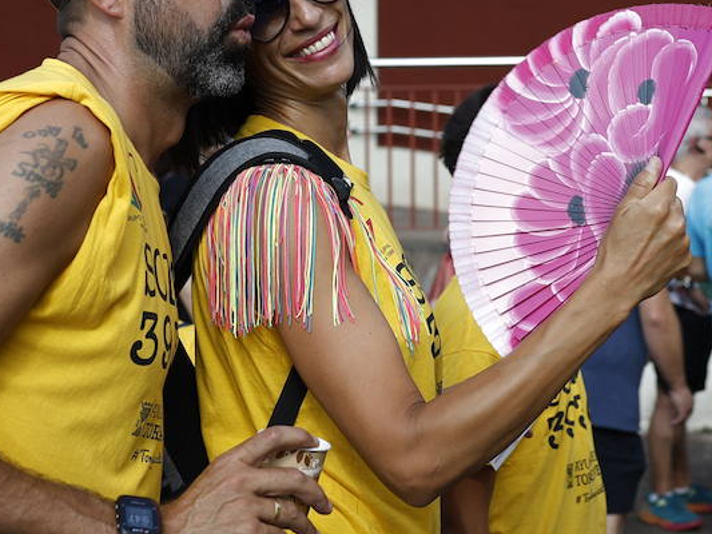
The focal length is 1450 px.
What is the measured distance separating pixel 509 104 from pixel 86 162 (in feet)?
2.46

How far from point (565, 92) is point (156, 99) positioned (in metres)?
0.63

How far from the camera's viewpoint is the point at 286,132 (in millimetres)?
2163

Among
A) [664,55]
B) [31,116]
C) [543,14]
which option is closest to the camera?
[31,116]

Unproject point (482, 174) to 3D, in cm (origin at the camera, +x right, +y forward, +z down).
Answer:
(20, 224, -14)

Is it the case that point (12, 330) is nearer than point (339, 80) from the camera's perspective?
Yes

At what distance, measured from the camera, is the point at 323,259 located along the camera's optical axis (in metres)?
2.00

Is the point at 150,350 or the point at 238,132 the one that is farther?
the point at 238,132

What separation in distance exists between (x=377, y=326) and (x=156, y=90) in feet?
1.48

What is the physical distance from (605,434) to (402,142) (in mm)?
5668

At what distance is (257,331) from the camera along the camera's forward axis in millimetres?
2116

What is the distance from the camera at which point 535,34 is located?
11.2 m

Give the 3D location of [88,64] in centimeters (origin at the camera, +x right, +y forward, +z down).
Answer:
(-37, 202, -28)

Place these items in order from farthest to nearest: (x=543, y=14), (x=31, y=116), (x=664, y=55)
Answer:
(x=543, y=14)
(x=664, y=55)
(x=31, y=116)

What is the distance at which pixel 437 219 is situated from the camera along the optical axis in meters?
9.91

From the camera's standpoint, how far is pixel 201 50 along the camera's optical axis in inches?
79.4

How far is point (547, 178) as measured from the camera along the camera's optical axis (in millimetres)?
2224

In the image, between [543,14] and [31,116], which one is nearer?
[31,116]

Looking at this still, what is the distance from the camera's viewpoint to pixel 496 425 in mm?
1943

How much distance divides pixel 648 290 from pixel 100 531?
797 mm

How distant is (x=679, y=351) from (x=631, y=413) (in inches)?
41.4

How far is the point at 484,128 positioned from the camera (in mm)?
2230

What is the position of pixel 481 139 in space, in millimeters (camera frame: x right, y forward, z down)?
(194, 2233, -197)
